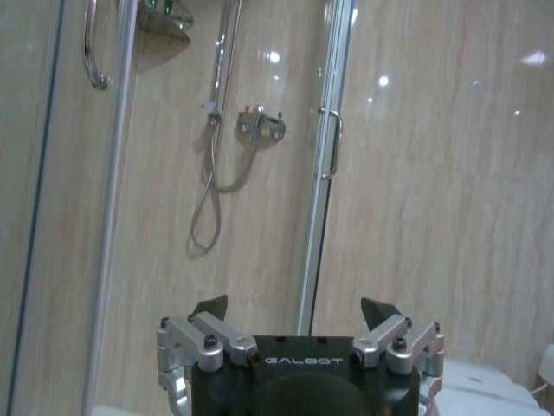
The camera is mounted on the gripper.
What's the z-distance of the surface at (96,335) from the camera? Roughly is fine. 0.5 metres.
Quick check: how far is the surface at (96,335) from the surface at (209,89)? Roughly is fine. 0.9 metres.
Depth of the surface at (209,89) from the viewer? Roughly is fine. 1.3 metres.
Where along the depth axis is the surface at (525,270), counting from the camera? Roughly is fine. 1.3 metres.
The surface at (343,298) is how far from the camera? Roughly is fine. 1.2 metres.
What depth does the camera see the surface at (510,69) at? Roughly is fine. 1.3 metres.
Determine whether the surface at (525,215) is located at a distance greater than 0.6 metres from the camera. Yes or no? Yes.
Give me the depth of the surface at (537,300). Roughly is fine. 1.2 metres.
